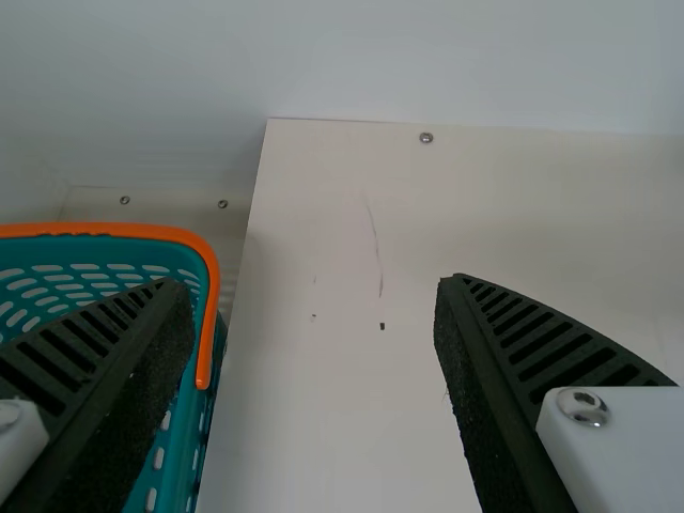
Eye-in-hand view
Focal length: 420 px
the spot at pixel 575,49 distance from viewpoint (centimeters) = 35.7
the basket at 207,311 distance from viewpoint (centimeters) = 28.7
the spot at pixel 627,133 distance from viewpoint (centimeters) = 43.6
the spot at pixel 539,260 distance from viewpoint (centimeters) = 37.4
